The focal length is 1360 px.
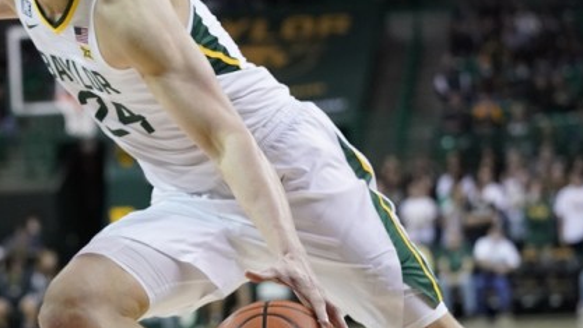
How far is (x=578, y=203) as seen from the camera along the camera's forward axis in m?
16.5

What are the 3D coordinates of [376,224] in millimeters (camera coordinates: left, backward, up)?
(-254, -4073, -179)

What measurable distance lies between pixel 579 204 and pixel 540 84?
345 centimetres

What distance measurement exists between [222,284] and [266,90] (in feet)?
2.00

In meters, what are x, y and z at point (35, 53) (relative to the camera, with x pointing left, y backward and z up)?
(3.88, -20.40, 1.68)

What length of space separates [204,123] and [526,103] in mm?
16188

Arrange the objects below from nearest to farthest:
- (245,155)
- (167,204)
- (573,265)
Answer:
(245,155) → (167,204) → (573,265)

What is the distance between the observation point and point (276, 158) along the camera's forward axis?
402 centimetres

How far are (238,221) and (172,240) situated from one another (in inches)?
8.3

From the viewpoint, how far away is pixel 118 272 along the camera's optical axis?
3.81 m

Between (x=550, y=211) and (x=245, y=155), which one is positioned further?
(x=550, y=211)

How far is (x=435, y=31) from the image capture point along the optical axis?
23185mm

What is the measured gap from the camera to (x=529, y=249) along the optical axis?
54.4 ft

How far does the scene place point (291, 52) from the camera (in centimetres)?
2183

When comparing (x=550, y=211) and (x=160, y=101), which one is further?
(x=550, y=211)

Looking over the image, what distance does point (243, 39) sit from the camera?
21938 mm

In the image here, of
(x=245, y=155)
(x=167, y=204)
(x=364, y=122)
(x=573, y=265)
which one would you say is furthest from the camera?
(x=364, y=122)

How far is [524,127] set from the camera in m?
18.4

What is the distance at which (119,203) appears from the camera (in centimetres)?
1753

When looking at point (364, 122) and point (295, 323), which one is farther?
point (364, 122)

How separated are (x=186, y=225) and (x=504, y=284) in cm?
1242

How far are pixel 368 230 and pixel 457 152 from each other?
14439 millimetres

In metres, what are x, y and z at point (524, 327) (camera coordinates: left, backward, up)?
(-2.49, -14.66, -1.75)
